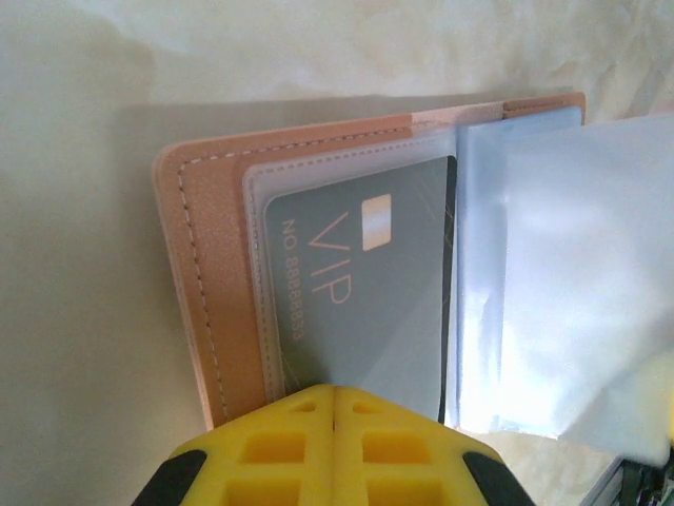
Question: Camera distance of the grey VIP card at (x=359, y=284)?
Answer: About 94 mm.

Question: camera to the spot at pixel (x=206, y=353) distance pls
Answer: It's roughly 73 mm from the lens.

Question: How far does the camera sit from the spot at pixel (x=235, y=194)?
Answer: The camera is 71 mm from the spot at pixel (x=235, y=194).

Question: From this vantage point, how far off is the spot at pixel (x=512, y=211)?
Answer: Roughly 114 mm.

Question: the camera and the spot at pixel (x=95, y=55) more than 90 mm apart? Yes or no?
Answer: no

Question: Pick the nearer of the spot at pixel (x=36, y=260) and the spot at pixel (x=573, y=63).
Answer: It's the spot at pixel (x=36, y=260).

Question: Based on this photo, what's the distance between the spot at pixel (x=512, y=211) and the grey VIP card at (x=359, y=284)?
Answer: Looks like 51 mm.

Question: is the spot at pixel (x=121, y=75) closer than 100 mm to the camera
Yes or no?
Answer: yes

